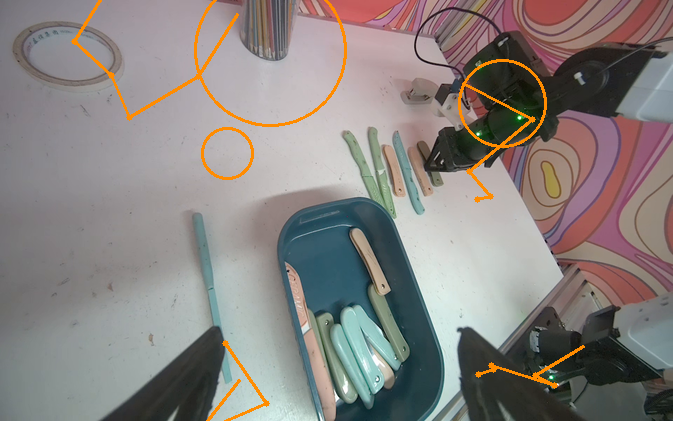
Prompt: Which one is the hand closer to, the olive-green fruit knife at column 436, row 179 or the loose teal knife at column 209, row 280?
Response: the loose teal knife

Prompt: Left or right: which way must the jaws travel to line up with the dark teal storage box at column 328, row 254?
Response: left

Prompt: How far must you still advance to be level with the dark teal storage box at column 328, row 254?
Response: about 20.4 cm

